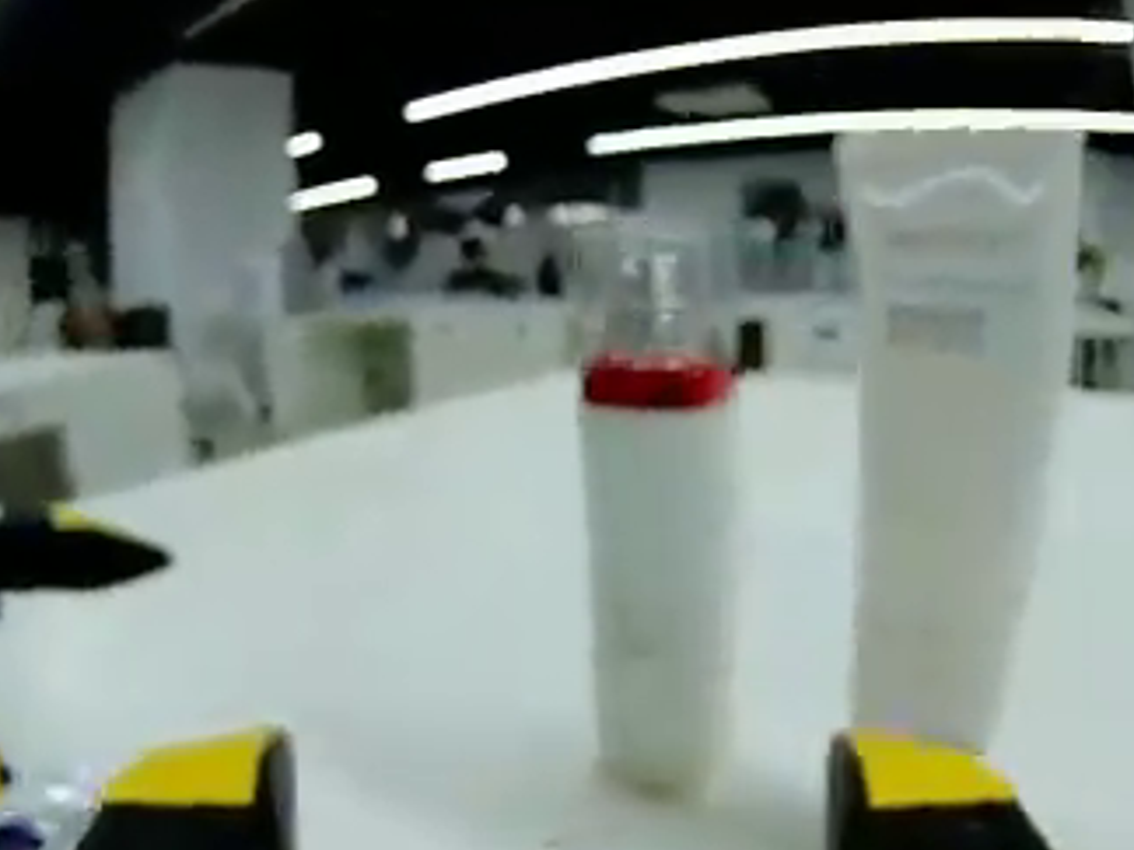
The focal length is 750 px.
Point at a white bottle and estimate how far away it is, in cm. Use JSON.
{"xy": [659, 438], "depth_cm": 18.4}
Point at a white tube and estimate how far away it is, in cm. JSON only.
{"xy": [964, 218], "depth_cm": 14.1}
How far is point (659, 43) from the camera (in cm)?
419.5
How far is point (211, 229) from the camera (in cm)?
416.7
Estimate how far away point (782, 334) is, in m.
2.262
